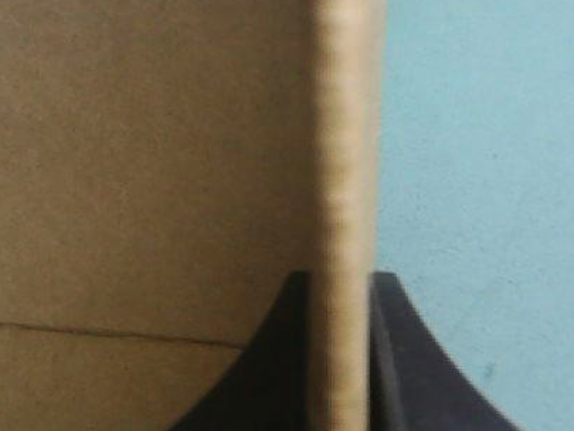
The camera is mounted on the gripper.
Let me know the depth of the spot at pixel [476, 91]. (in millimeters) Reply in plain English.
The spot at pixel [476, 91] appears at a camera distance of 504 millimeters.
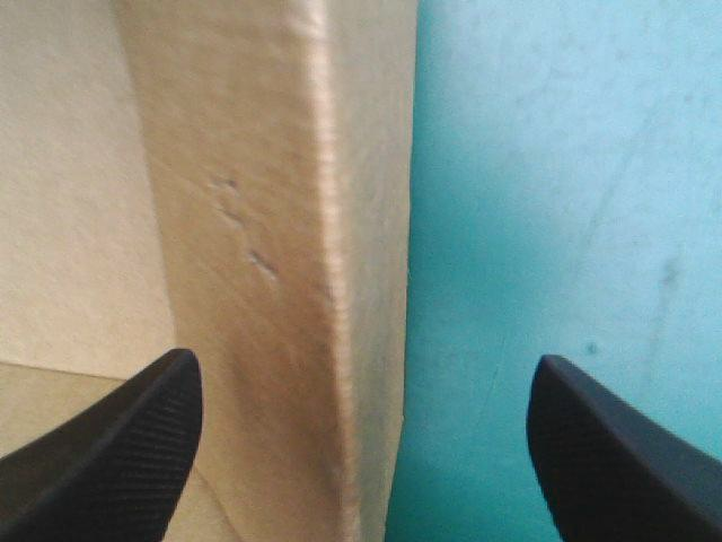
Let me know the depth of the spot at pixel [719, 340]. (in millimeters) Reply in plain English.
The spot at pixel [719, 340] appears at a camera distance of 203 millimeters.
